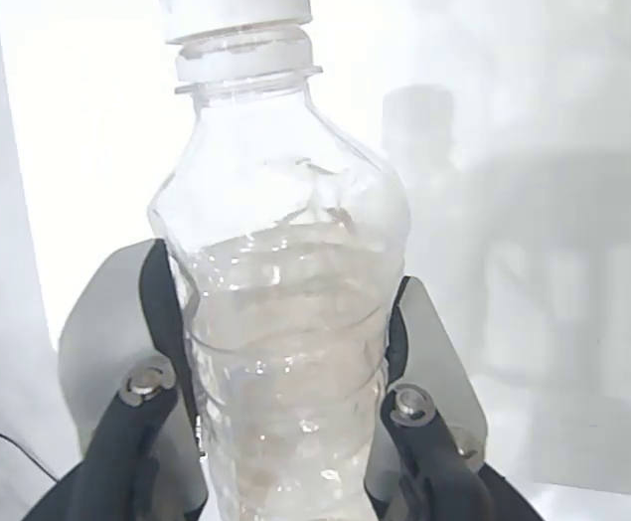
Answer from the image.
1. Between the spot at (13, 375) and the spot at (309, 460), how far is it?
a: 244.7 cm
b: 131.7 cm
b
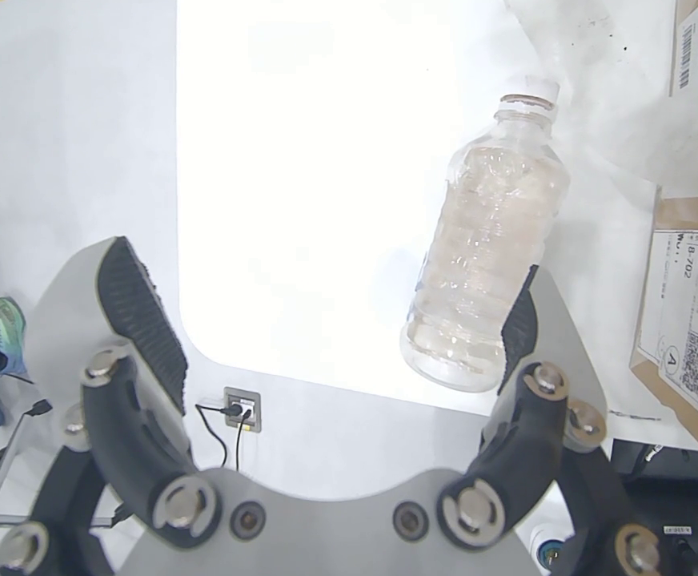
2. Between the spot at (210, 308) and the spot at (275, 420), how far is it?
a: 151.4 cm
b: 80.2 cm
b
